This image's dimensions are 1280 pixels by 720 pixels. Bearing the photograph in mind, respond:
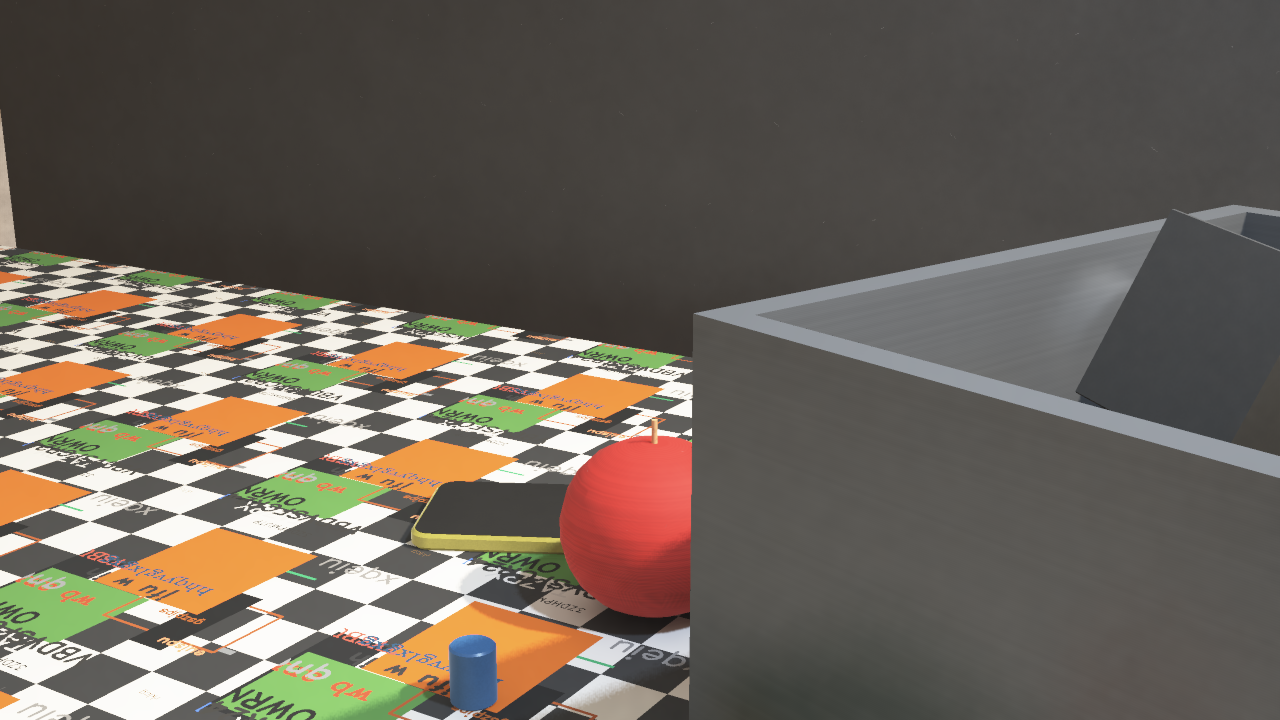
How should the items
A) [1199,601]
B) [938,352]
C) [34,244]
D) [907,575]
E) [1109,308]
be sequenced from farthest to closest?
[34,244]
[1109,308]
[938,352]
[907,575]
[1199,601]

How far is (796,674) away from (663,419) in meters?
0.47

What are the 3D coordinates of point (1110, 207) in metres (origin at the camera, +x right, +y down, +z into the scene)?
(0.296, -0.096, 0.920)

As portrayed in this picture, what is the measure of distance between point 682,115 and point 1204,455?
2.594ft

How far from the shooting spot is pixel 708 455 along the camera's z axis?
0.43 m

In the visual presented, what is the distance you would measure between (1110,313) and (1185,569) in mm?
246

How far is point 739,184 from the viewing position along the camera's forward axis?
1055 millimetres

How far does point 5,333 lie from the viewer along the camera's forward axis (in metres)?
1.08

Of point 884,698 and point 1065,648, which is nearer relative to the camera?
point 1065,648

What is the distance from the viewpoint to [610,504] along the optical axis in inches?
23.10

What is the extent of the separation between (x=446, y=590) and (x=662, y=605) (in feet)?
0.35

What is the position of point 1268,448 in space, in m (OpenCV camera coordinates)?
(0.184, 0.026, 0.429)

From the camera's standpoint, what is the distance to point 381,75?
1207 mm

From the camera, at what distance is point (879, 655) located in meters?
0.39

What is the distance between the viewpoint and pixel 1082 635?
0.34 m

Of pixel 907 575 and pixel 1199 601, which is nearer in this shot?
pixel 1199 601

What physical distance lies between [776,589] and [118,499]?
453 mm

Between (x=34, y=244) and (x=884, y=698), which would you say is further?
(x=34, y=244)

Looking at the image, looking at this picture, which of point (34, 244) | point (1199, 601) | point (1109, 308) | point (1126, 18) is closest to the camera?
point (1199, 601)

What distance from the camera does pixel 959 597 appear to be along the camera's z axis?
0.36m

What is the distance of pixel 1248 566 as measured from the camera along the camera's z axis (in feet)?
0.99

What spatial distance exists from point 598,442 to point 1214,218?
0.38m

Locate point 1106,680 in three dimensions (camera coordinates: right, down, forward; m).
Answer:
(0.107, 0.073, 0.335)
